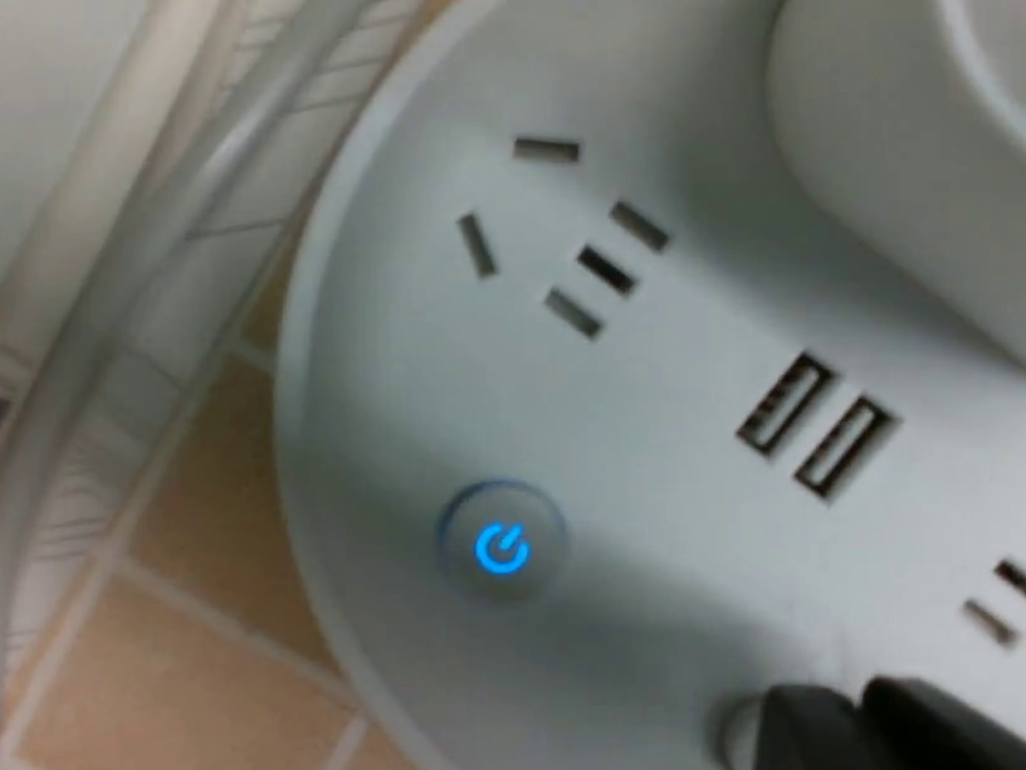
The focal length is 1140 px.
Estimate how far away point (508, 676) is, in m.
0.15
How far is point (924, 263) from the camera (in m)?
0.13
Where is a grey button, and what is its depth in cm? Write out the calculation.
Location: (503, 532)
Opposite edges: (440, 541), (567, 541)
Size in the image = 567 - 440 = 127 px
Actual size ≈ 1.6 cm
Distance from the camera = focal length · actual size / size in the image = 1140 · 1.6 / 127 = 14.4 cm
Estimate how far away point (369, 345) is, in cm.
14.3
